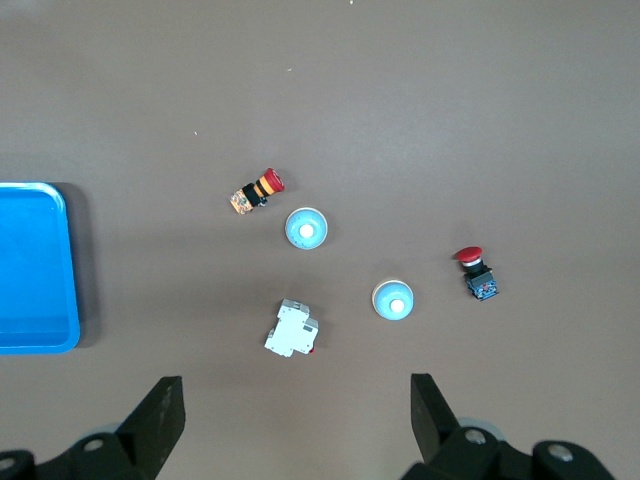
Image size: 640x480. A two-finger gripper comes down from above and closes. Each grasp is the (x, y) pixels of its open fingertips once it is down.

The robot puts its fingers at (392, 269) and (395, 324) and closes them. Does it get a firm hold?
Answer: Yes

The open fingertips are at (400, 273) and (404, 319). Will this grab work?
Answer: Yes

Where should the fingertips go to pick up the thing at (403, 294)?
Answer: [[369, 310], [414, 284]]

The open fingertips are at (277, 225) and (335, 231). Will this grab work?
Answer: Yes

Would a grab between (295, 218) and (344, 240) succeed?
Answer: No

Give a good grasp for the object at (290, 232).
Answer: [[280, 219], [332, 235]]

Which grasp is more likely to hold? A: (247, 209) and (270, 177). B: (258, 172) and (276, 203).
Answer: B

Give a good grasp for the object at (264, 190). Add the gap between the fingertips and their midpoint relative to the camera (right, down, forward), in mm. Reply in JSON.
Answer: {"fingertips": [[247, 177], [270, 209]], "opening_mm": 58, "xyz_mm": [-95, -72, 580]}

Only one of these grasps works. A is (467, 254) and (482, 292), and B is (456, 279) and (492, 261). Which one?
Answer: B

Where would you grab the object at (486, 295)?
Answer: [[457, 278], [492, 264]]

